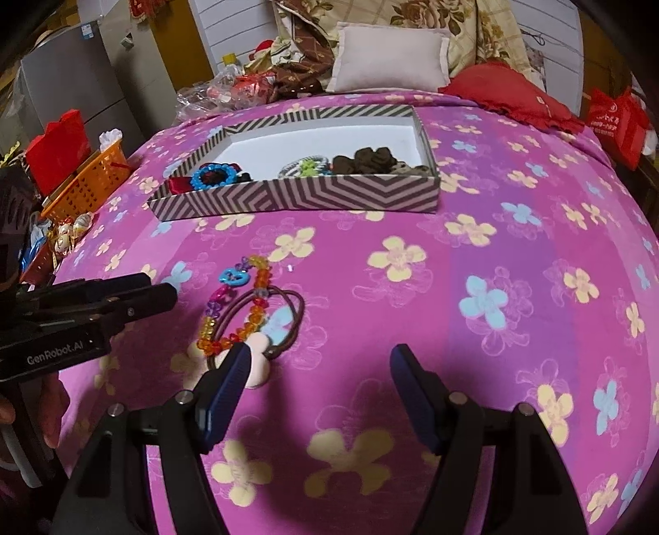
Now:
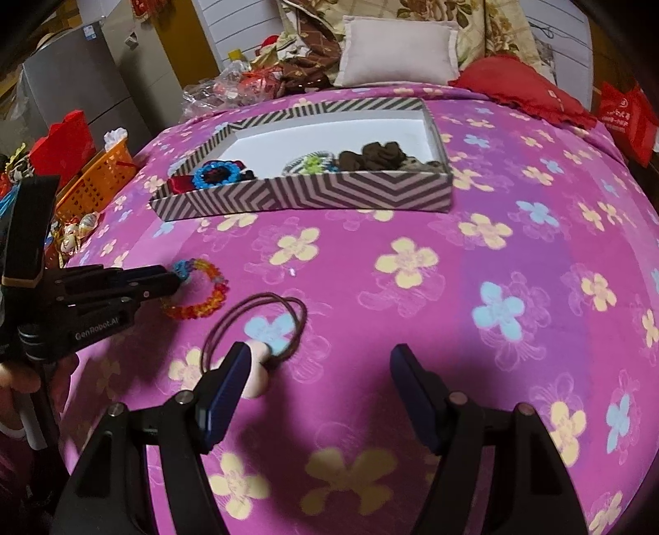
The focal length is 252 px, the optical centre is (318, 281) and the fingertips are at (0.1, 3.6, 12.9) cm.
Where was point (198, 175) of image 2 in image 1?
[196, 177]
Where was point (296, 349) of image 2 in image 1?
[295, 339]
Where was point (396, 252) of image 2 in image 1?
[387, 250]
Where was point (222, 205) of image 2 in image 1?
[220, 205]
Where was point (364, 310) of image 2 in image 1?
[359, 302]
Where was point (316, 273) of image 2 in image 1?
[313, 269]
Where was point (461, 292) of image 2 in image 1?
[448, 285]
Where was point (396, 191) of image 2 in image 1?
[387, 193]
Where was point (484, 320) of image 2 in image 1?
[470, 310]
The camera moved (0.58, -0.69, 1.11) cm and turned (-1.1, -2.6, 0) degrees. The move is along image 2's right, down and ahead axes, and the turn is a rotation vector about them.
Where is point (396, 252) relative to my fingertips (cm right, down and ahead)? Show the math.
In image 1: (387, 250)
Lens distortion: small
With the camera's turn undone = (387, 250) rotated by (1.1, 2.6, 0) degrees = (400, 245)
Disparity in y = 245 - 252 = -7 px, too small to triangulate
Estimated depth ~ 16.6 cm
Right of the camera ~ 5.4 cm
Down from the camera ~ -2.0 cm
From the fingertips = (right, down, depth) - fingertips = (5.4, -2.0, 16.6) - (0.1, 3.6, 12.9) = (5.3, -5.6, 3.7) cm
If I closed now, would that point be between the fingertips? no
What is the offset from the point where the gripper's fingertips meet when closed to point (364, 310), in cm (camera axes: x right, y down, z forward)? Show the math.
In image 1: (359, 302)
Lens distortion: small
With the camera's turn undone = (359, 302) rotated by (1.1, 2.6, 0) degrees = (371, 297)
Disparity in y = 297 - 310 = -13 px
Pixels from centre = 297 - 281 = 16 px
Depth = (focal length * move down - pixels from centre * move ahead) / disparity = (252 * (-0.69) - 16 * 1.11) / (-13) = (-173.88 - 17.76) / (-13) = -191.64 / (-13) = 14.7 cm
Right of the camera = (x - centre x) * depth / focal length = (364 - 318) * 14.7 / 252 = 2.7 cm
Down from the camera = (y - centre y) * depth / focal length = (310 - 281) * 14.7 / 252 = 1.7 cm
From the fingertips = (right, down, depth) - fingertips = (2.7, 1.7, 14.7) - (0.1, 3.6, 12.9) = (2.6, -1.9, 1.8) cm
If I closed now, would that point be between the fingertips? no
